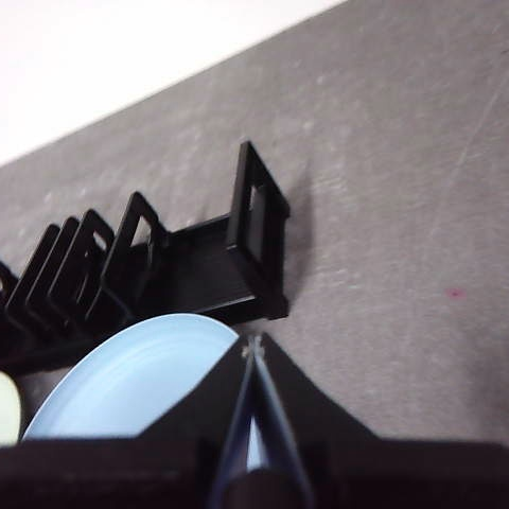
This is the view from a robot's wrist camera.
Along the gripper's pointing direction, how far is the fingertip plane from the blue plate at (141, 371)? 8.3 in.
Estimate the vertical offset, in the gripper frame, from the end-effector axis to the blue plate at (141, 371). Down 5.9 in.
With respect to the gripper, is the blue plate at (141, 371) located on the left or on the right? Left.
